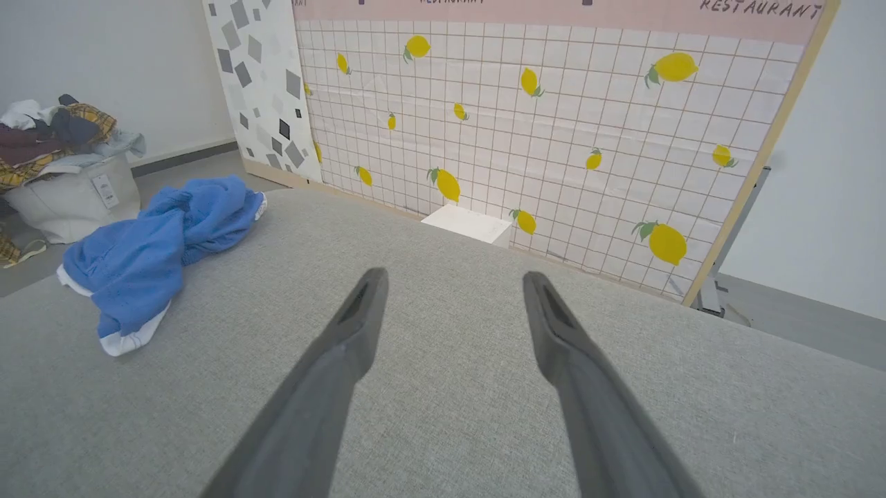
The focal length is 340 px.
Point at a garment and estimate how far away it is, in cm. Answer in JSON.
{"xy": [149, 259], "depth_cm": 31.6}
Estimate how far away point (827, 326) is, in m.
0.80
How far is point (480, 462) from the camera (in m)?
0.21
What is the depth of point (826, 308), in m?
0.79
